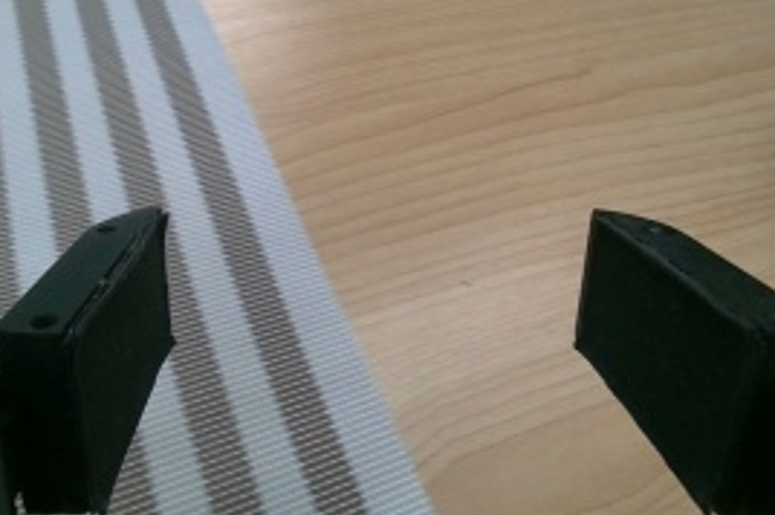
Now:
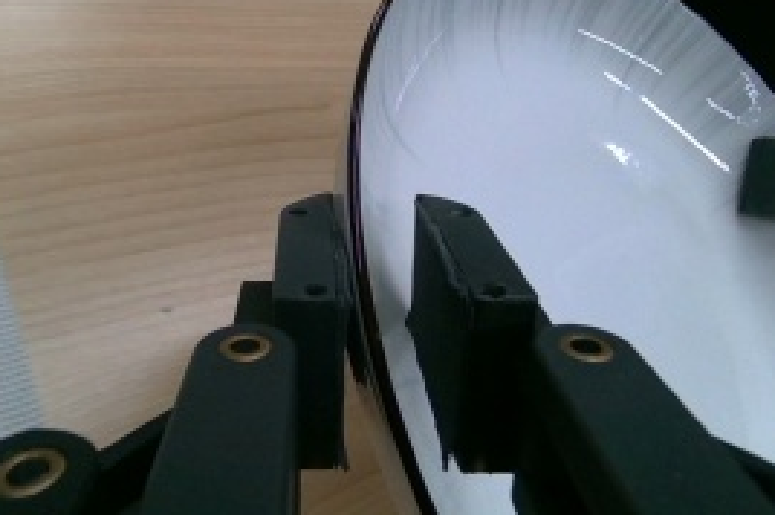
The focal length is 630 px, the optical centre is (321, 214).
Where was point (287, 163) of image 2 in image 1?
[559, 132]
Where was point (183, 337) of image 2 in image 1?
[489, 308]
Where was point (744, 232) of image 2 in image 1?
out of view
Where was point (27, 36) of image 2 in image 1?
[299, 54]
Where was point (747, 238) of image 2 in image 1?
out of view
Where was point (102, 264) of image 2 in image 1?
[400, 245]
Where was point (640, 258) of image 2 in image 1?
out of view
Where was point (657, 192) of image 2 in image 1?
out of view
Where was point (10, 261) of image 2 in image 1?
[321, 249]
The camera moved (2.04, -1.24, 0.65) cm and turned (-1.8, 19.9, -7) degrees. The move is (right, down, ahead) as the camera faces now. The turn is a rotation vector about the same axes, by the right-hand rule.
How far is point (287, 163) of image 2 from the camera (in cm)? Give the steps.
In image 1: (559, 132)
Lens distortion: small
Without the rotation = (559, 132) rotated by (1.8, -19.9, 7) degrees = (339, 133)
Parallax in x = 339 - 287 = 52 px
Pixels from centre = 339 - 321 = 18 px
Depth = (focal length * move right - pixels from centre * move ahead) / parallax = (630 * 2.04 - 18 * 0.65) / 52 = (1285.2 - 11.7) / 52 = 1273.5 / 52 = 24.5 cm
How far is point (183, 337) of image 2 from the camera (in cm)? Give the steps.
In image 1: (489, 308)
Lens distortion: small
Without the rotation = (489, 308) rotated by (1.8, -19.9, 7) degrees = (255, 291)
Parallax in x = 255 - 183 = 72 px
Pixels from centre = 255 - 321 = -66 px
Depth = (focal length * move right - pixels from centre * move ahead) / parallax = (630 * 2.04 - (-66) * 0.65) / 72 = (1285.2 - (-42.9)) / 72 = 1328.1 / 72 = 18.4 cm
